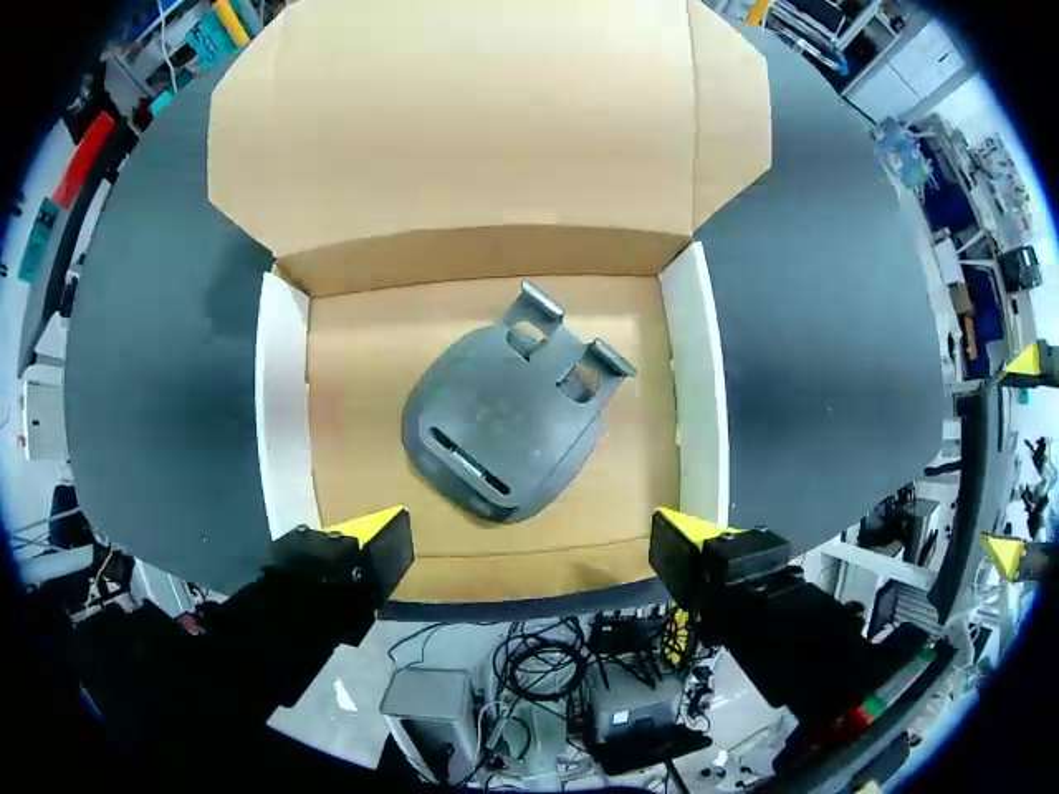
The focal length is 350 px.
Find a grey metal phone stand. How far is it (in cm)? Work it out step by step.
Position in the image: (497, 422)
Opposite edges: (444, 495), (571, 332)
Apparent size = √((571 − 444)² + (495 − 332)²) = 207 px
Actual size ≈ 8.9 cm
Distance from the camera = focal length × actual size ÷ apparent size = 350 × 8.9 ÷ 207 = 15.0 cm
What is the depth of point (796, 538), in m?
0.168
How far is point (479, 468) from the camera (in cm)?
13.8
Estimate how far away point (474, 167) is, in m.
0.109
